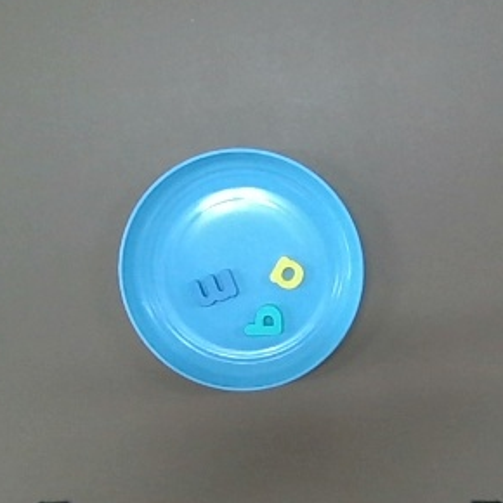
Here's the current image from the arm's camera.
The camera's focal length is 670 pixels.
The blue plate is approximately 20cm in width.
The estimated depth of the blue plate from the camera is 56cm.
